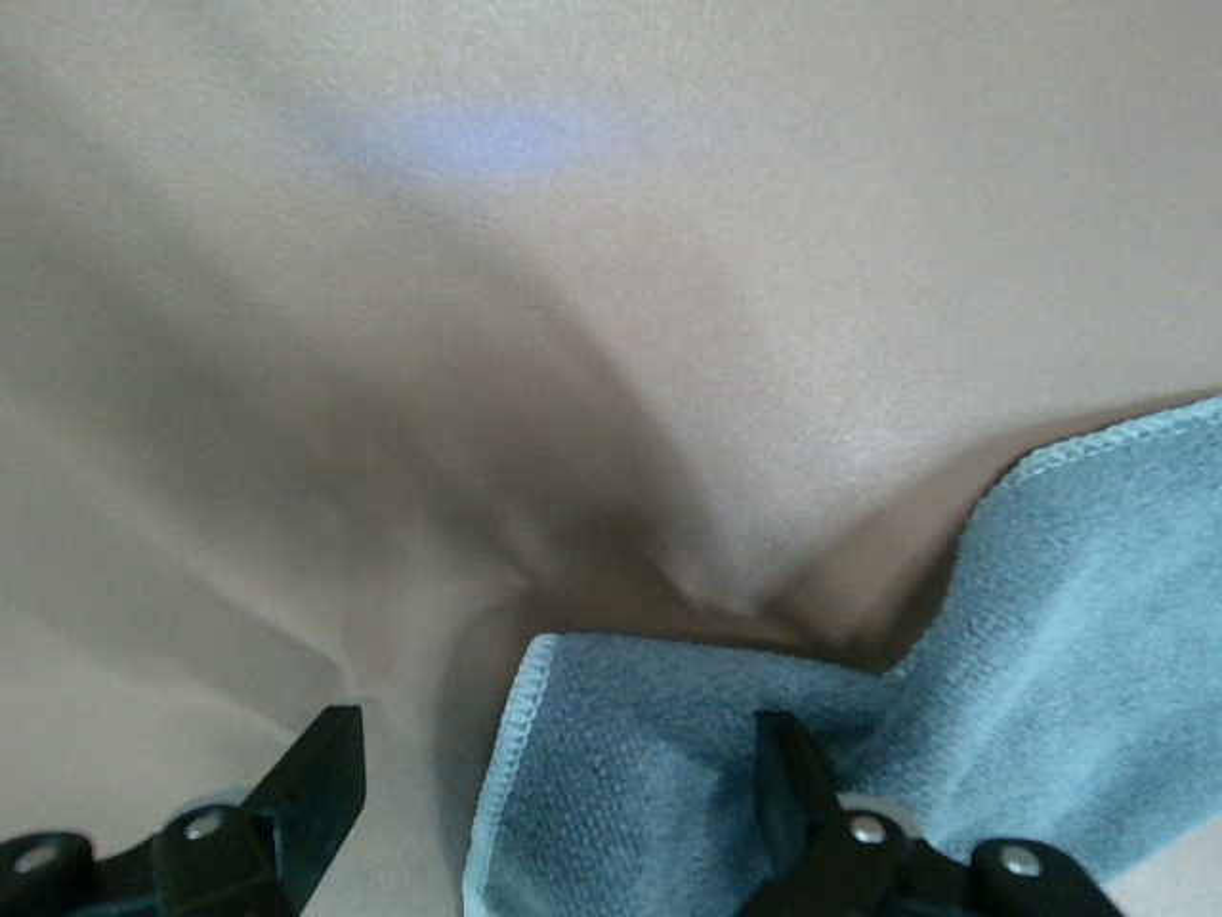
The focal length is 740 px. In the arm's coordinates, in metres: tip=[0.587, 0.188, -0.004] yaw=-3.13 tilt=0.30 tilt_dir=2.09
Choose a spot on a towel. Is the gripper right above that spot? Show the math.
Towel: at (1051, 715)
Going straight down, the gripper lands at: (567, 730)
Offset right in the picture ≈ 0.111 m
Offset up in the picture ≈ -0.002 m
Picture right, in the arm's axes = (cos(yaw), sin(yaw)) = (cos(-3.13), sin(-3.13)) = (-1.000, -0.012)
Picture up, in the arm's axes = (-sin(yaw), cos(yaw)) = (0.012, -1.000)
Move = offset right × picture right + offset up × picture up = 0.111 × (-1.000, -0.012) + (-0.002) × (0.012, -1.000) = (-0.111, 0.001) m
Goal = tip + move = (0.587, 0.188) + (-0.111, 0.001) = (0.476, 0.189) m
Distance to move = √((-0.111)² + 0.001²) = 0.111 m
Lined up (within 0.02 m)? 0.111 ≥ 0.02, so no
